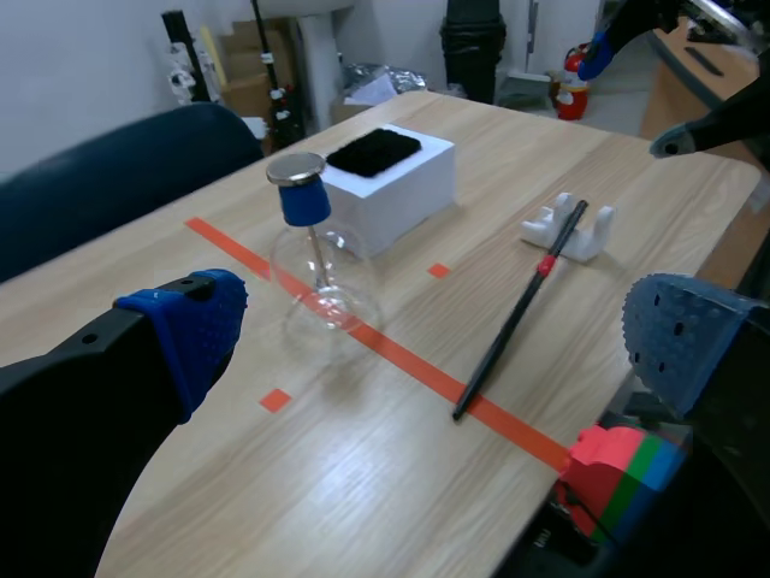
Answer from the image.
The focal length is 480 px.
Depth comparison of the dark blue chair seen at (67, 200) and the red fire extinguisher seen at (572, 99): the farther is the red fire extinguisher.
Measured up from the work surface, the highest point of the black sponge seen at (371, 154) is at 87 millimetres.
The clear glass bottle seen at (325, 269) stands 156 millimetres high.
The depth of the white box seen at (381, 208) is 507 millimetres.
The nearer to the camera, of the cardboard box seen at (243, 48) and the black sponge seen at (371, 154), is the black sponge.
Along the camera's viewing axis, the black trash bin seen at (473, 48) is 2275 millimetres out.
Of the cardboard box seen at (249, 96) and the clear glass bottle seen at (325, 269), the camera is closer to the clear glass bottle.
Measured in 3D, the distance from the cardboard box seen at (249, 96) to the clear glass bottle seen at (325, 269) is 2162 millimetres.
